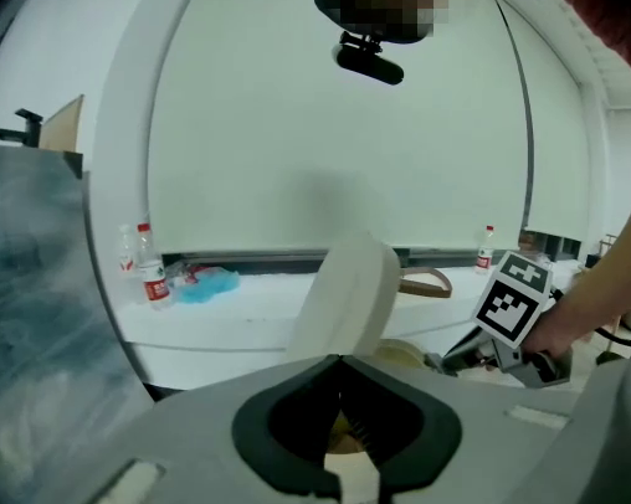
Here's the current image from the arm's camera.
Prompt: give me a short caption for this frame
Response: Wrist-camera view of a black gripper facing a white ledge with plastic bottles beneath pale window blinds.

Prompt: Depth to pixel <427, 166>, please. Report lengths in cm. Just the number.
Response: 59

Prompt: From where this photo was taken, how far away is pixel <235, 332>, in cm? Just the number.
Response: 42

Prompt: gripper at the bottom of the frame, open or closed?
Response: Partly open, with a gap between the fingers

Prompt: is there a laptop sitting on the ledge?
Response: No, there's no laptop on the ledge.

Prompt: how much farther is the blue wad at <204, 283> compared to pixel <260, 310>
Report lengths in cm. Just the number.
Response: 8

